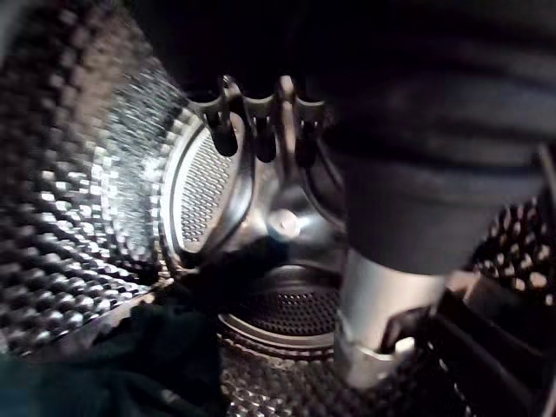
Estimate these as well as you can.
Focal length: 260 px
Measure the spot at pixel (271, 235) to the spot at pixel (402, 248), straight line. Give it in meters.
0.479
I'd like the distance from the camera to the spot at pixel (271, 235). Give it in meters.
0.537
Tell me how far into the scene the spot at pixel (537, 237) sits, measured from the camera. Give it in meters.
0.098
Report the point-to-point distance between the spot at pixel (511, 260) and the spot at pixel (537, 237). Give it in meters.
0.012
